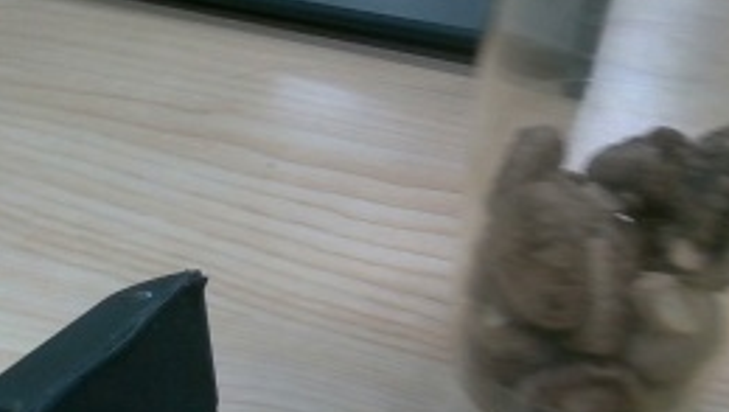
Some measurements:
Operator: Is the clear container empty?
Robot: No, it has brown lumps inside.
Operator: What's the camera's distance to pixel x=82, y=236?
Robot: Somewhere near 18.7 cm.
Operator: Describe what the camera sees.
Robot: A clear container holding lumpy brown pieces stands on a pale wood-grain surface at the right. A dark, angular piece, probably part of the gripper, pokes in at the lower left. Part of a dark object runs along the top edge, and the picture is a bit blurry.
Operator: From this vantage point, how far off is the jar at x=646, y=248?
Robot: I'd say 9.6 cm.
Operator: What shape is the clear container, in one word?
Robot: Cylindrical
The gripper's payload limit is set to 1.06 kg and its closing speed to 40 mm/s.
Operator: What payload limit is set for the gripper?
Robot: The gripper's payload limit is set to 1.06 kg.
